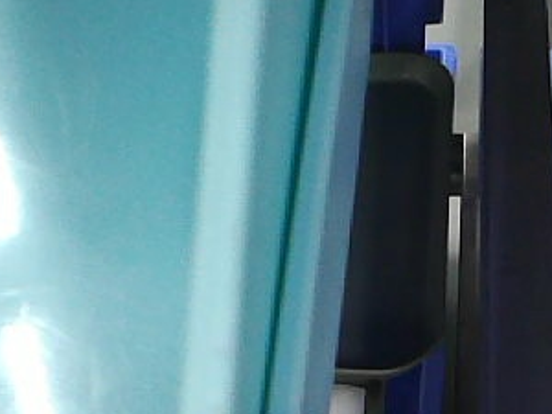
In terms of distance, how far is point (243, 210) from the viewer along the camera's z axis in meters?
0.087

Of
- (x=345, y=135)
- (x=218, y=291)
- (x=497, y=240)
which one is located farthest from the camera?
(x=497, y=240)

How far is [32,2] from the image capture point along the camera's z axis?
0.581 ft

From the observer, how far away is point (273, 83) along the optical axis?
0.090 metres

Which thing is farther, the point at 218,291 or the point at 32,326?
the point at 32,326

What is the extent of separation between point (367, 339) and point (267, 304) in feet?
1.107

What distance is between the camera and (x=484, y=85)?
1.635 feet

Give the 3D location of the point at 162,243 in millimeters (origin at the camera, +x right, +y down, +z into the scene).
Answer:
(-23, 8, 185)

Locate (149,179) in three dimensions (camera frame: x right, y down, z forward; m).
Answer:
(-0.026, -0.006, 0.184)

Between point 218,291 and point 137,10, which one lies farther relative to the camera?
point 137,10

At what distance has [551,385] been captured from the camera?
0.368 m

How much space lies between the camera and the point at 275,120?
3.62 inches

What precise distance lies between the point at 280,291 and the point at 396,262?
35.6cm

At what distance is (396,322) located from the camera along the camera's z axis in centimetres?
42.8

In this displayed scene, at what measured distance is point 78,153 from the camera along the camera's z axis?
6.95 inches

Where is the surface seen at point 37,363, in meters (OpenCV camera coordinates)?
(-0.048, 0.032, 0.180)

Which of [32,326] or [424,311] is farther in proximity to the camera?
[424,311]

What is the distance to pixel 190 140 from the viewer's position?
189mm

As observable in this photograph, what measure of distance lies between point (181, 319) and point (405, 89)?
0.359 m

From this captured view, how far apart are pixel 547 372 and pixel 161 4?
25.3 cm

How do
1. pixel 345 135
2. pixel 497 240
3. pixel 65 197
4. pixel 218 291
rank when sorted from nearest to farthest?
pixel 218 291, pixel 345 135, pixel 65 197, pixel 497 240

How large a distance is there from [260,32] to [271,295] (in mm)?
28
